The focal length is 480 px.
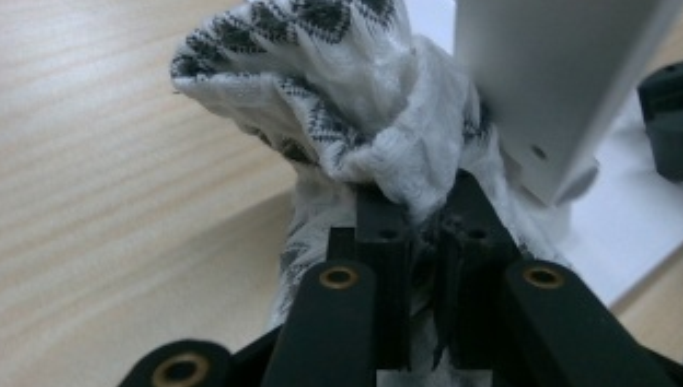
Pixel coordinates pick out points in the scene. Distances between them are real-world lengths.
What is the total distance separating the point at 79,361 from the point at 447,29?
0.160m

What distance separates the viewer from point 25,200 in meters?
0.141

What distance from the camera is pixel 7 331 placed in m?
0.121

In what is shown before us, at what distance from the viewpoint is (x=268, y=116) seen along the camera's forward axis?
99 mm

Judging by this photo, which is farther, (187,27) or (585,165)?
(187,27)

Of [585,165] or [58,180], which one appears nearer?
[585,165]

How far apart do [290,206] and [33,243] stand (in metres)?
0.069

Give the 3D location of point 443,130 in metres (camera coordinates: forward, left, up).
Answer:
(0.091, -0.020, 0.012)

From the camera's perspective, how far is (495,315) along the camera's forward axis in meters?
0.078

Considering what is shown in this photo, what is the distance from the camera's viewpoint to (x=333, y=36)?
0.088m

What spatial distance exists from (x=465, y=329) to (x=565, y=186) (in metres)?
0.045

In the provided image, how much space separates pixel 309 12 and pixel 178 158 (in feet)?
0.277

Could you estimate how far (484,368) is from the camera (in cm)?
8.1

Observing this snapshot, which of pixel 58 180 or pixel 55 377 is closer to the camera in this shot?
pixel 55 377

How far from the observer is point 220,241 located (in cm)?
13.9

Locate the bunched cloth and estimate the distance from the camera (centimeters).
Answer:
(338,71), 9.0 centimeters

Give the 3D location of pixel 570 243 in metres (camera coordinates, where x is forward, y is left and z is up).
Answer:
(0.129, -0.064, -0.014)

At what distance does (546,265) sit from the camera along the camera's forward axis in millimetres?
72
